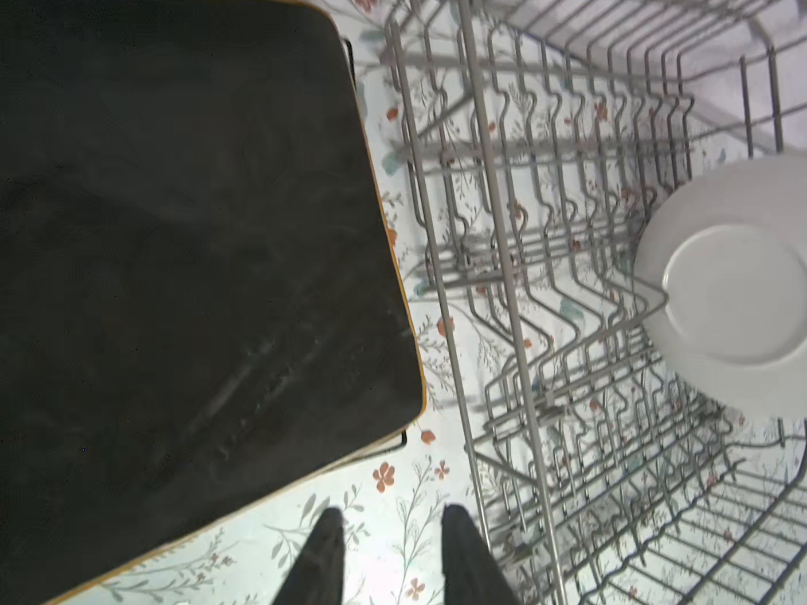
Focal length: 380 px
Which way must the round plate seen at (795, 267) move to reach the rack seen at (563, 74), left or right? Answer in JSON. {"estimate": "left"}
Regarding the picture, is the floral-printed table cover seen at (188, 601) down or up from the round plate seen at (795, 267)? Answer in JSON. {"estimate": "down"}
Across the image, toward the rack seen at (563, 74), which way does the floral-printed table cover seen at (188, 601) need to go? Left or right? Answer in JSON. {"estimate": "right"}
